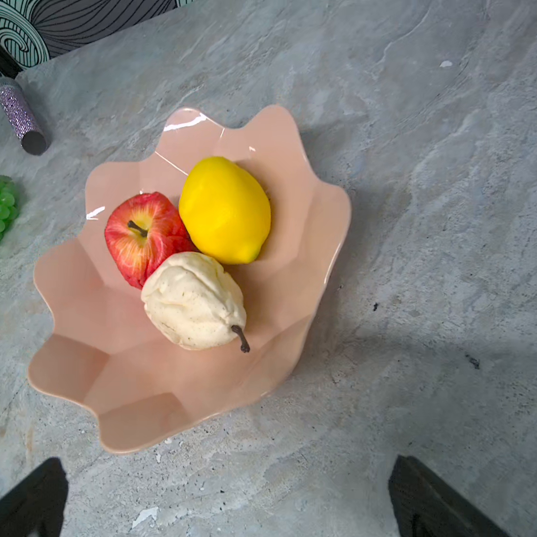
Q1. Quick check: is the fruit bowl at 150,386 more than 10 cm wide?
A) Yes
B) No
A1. A

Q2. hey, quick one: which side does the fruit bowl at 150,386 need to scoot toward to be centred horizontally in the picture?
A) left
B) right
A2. B

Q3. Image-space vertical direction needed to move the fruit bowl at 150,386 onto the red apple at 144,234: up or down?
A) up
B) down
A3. A

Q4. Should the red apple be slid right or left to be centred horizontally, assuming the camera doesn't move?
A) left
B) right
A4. B

